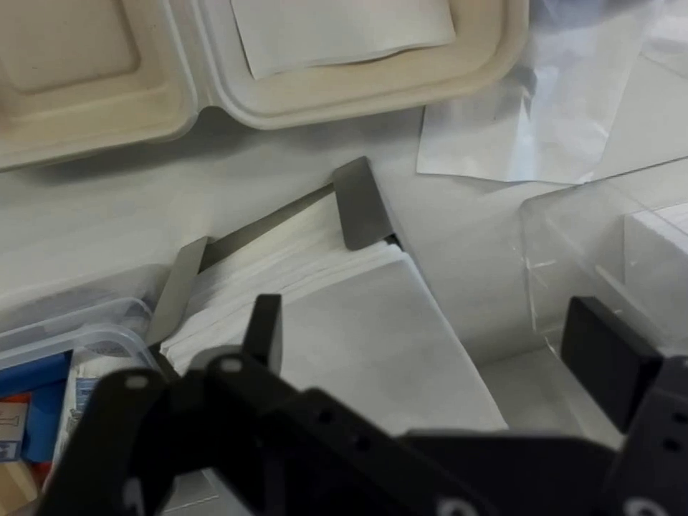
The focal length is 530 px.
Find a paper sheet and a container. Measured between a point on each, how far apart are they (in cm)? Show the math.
Paper sheet: at (301, 33), depth ~ 28.4 cm
Container: at (59, 79), depth ~ 29.5 cm
Difference in the image plane ~ 13.8 cm
Depth difference = 29.5 - 28.4 = 1.1 cm
Distance = sqrt(difference in the image plane**2 + depth difference**2) = sqrt(13.8**2 + 1.1**2) = 13.8 cm
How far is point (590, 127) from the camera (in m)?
0.33
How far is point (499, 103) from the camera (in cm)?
31.5
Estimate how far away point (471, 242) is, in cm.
36.4
